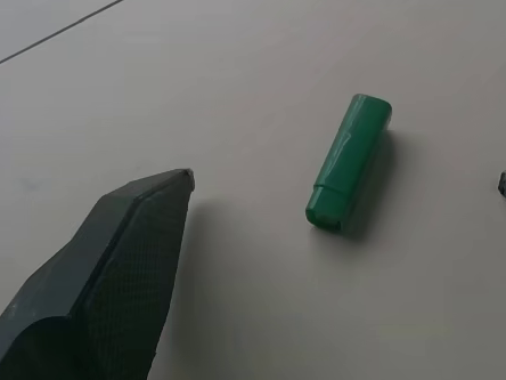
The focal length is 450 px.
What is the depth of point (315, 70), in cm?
12.4
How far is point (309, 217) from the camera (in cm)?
9.6
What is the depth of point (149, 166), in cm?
11.0
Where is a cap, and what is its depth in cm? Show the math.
Location: (348, 160)
Edge pixels: (319, 227), (376, 97)
Size in pixels = √((376 − 319)² + (227 − 97)²) = 142 px
Physical size ≈ 3.3 cm
Distance = focal length × physical size ÷ size in pixels = 450 × 3.3 ÷ 142 = 10.5 cm
